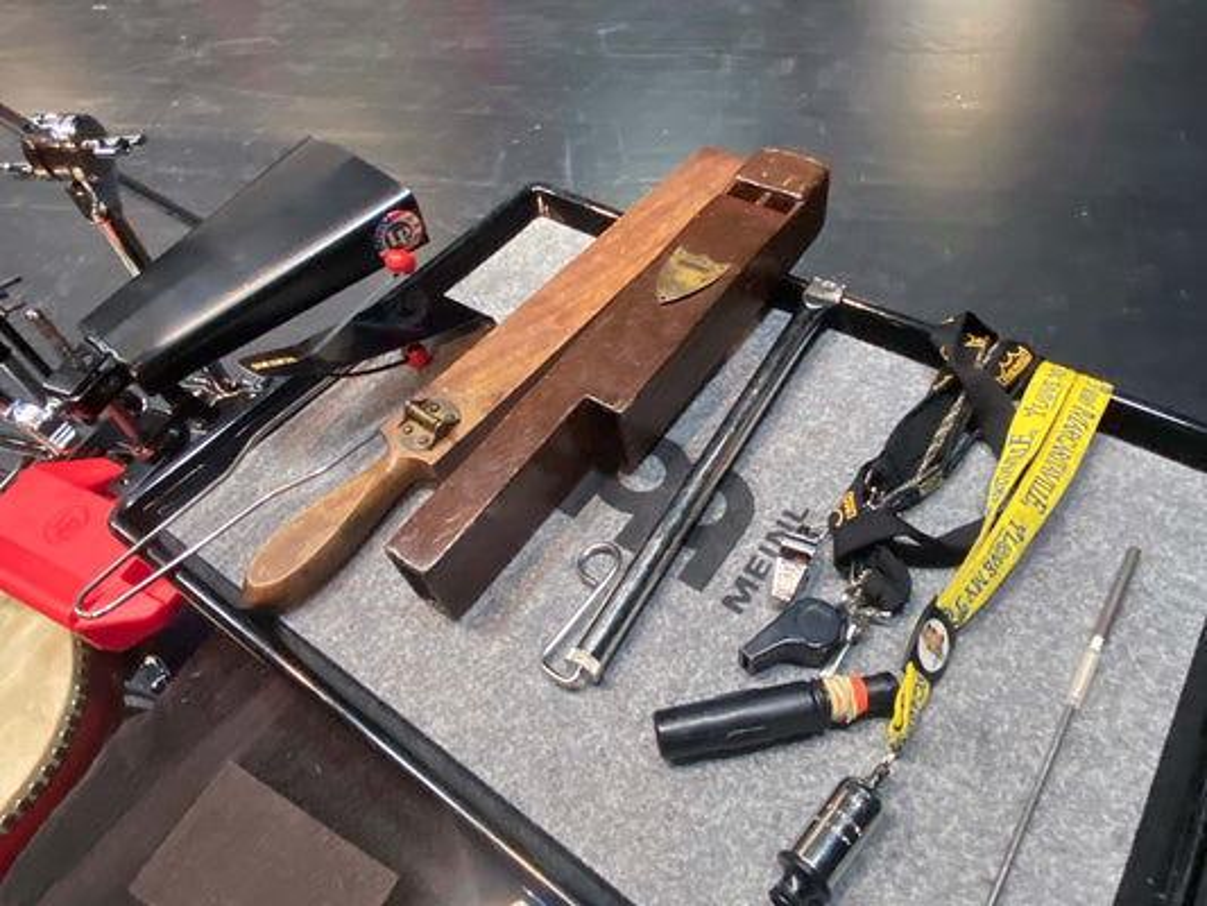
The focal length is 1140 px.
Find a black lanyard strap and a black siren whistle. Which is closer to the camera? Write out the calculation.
Black lanyard strap: pixel (929, 460), depth ≈ 60.9 cm
Black siren whistle: pixel (771, 716), depth ≈ 52.9 cm
Compare the depths: 52.9 < 60.9
Closer to the camera: black siren whistle
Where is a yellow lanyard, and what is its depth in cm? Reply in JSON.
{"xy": [1006, 522], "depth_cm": 57.3}
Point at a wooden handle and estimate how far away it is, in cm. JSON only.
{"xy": [327, 533], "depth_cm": 60.3}
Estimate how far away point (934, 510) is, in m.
0.61
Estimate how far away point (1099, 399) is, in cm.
61.5
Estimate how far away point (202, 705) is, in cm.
67.3
